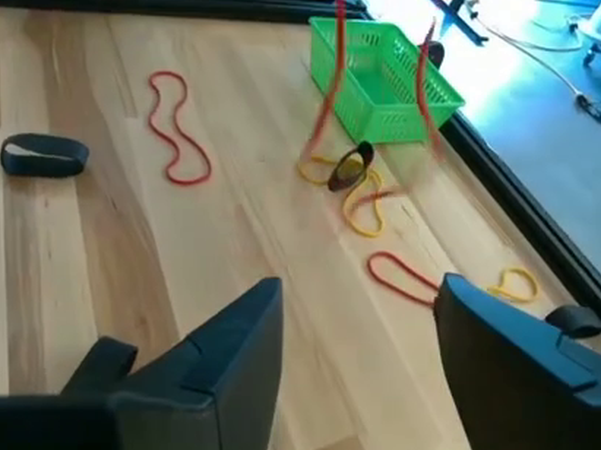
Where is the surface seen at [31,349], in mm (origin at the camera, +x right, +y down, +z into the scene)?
(-146, 68, 264)

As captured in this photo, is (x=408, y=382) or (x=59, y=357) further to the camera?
(x=408, y=382)

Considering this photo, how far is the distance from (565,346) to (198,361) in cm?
5.4

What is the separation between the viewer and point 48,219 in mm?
320

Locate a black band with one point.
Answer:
(44, 155)

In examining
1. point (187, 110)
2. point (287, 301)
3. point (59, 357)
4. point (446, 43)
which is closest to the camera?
point (59, 357)

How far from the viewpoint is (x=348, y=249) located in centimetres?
36.7

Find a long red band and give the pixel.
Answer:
(180, 126)

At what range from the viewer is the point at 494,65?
279.1 centimetres

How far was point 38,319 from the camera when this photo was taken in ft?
0.903

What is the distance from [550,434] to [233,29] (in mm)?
559

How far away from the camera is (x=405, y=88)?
0.517m

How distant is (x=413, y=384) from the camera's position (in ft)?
0.999

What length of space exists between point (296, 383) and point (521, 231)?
10.60 inches

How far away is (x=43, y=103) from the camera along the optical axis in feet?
1.279

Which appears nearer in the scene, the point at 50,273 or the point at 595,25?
the point at 50,273

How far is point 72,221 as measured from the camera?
1.062 ft

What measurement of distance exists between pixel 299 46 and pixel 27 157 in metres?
0.339

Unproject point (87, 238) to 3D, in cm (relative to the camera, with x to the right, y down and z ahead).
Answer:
(-14.0, 0.9, 31.7)

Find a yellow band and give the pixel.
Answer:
(358, 203)
